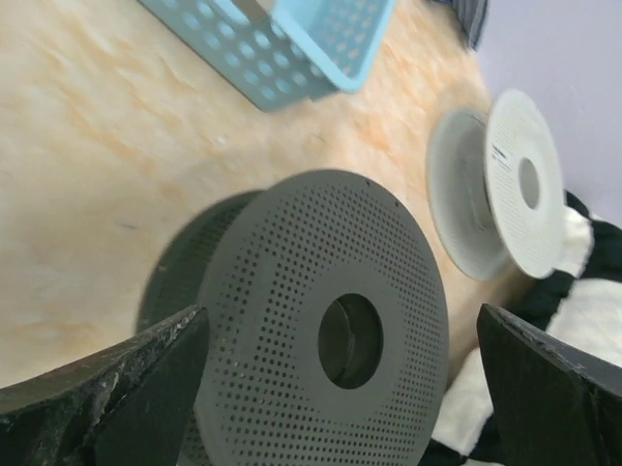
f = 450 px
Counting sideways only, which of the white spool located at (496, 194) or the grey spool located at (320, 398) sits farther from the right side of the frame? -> the grey spool
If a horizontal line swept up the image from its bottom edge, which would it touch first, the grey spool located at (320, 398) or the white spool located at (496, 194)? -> the grey spool
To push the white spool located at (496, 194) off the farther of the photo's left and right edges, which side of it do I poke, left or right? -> right
